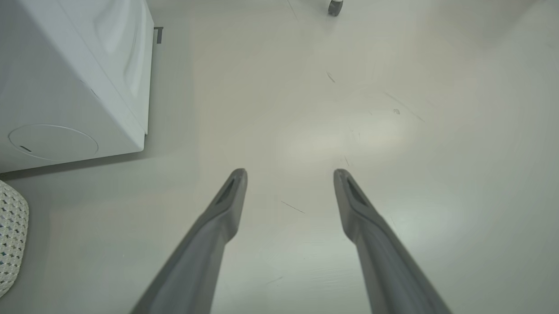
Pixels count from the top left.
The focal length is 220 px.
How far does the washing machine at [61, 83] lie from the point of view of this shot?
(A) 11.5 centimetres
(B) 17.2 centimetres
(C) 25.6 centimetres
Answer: C
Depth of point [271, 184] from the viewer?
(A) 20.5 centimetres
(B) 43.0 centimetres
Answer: B
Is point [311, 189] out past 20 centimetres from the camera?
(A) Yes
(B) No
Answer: A
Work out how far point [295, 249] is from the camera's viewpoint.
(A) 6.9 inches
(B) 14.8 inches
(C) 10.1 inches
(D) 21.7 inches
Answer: B
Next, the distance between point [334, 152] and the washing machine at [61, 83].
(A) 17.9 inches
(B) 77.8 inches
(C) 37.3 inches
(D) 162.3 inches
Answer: A
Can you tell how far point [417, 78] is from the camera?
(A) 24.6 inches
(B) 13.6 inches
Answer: A
